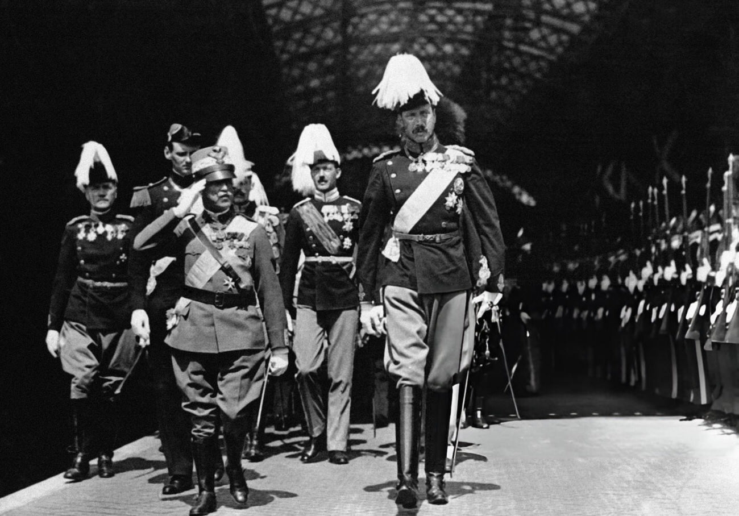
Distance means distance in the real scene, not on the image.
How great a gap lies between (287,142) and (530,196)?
2443 mm

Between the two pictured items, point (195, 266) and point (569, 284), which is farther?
point (569, 284)

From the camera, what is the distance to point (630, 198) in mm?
11125

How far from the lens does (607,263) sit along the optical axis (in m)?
11.4

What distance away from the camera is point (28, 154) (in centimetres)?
739

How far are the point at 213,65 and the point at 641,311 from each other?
16.6ft

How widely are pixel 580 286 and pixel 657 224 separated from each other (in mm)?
1143

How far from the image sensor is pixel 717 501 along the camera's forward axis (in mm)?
5238

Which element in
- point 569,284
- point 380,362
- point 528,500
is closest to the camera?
point 528,500

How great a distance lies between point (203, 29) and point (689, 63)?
4309 mm

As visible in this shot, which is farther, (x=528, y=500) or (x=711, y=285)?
(x=711, y=285)

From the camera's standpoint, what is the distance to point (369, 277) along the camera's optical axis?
5.50 metres

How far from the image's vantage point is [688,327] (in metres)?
9.60

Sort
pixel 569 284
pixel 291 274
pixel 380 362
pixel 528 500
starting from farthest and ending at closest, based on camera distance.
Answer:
1. pixel 569 284
2. pixel 380 362
3. pixel 291 274
4. pixel 528 500

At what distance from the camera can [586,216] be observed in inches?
436

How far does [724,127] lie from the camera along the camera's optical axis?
977cm

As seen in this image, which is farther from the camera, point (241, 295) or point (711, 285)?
point (711, 285)

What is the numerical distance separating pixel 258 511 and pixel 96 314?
2055 millimetres

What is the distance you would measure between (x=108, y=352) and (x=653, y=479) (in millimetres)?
3373

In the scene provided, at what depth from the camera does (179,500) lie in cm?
562

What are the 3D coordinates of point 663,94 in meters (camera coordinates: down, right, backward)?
(-1.50, 2.70, -9.96)

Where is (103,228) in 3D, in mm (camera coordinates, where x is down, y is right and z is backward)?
(-182, -1656, -6730)

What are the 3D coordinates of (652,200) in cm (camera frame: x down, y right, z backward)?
(-62, 302, -1155)
